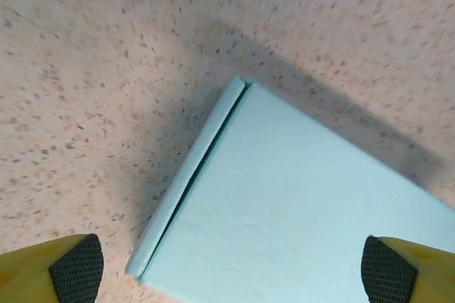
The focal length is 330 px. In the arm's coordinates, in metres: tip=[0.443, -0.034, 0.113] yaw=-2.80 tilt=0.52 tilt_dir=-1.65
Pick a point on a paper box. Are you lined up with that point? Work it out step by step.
Paper box: at (271, 208)
Where the gripper would land: (205, 208)
Gap right in the picture: about 0.030 m
Gap up in the picture: about -0.001 m
Picture right, in the arm's axes = (cos(yaw), sin(yaw)) = (cos(-2.80), sin(-2.80)) = (-0.942, -0.335)
Picture up, in the arm's axes = (-sin(yaw), cos(yaw)) = (0.335, -0.942)
Move = gap right * picture right + gap up * picture up = 0.030 * (-0.942, -0.335) + (-0.001) * (0.335, -0.942) = (-0.029, -0.009) m
Goal = tip + move = (0.443, -0.034) + (-0.029, -0.009) = (0.414, -0.043) m
Distance to move = sqrt((-0.029)^2 + (-0.009)^2) = 0.030 m
Lined up (within 0.02 m)? 0.030 >= 0.02, so no
